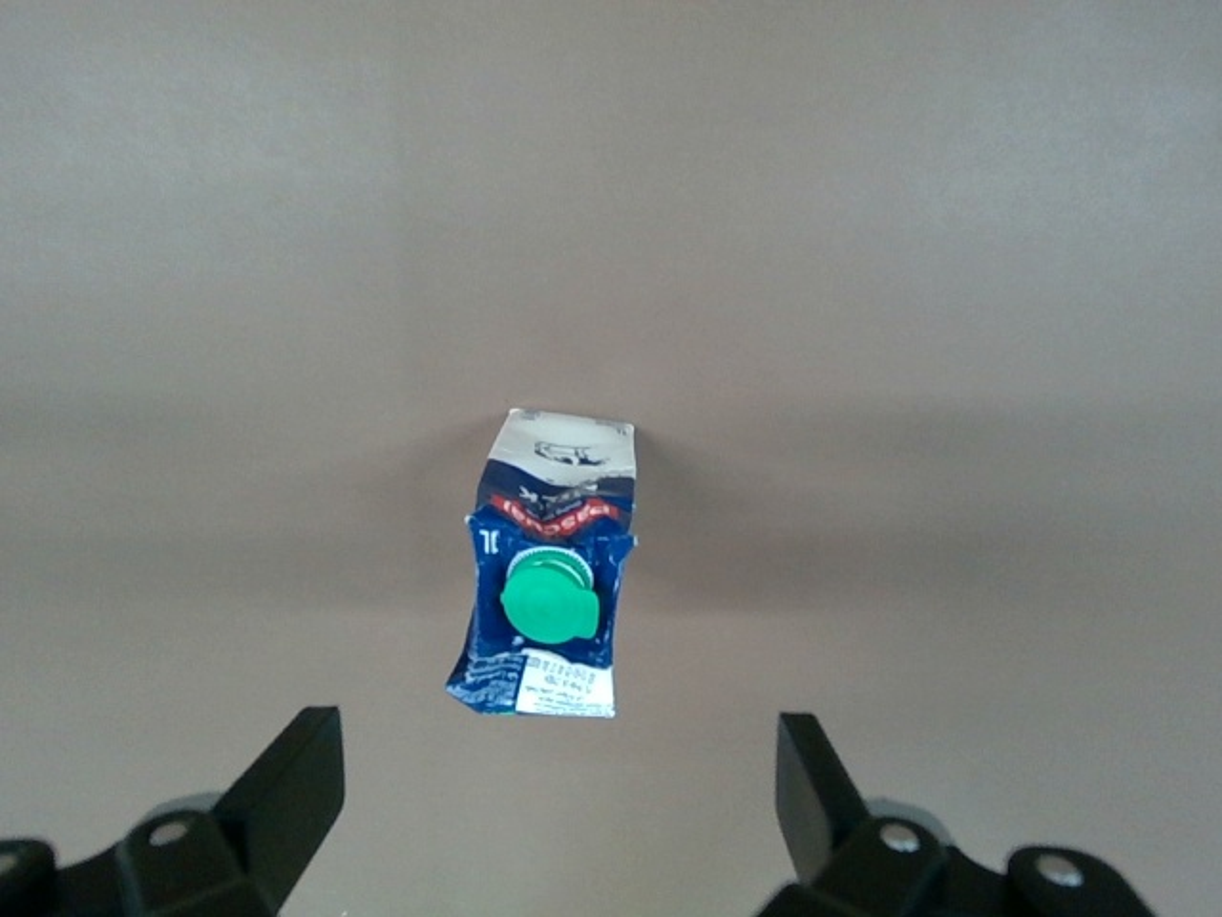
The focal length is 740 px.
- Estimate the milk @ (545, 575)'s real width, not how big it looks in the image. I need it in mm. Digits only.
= 54
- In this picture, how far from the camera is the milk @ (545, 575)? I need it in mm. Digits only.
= 259
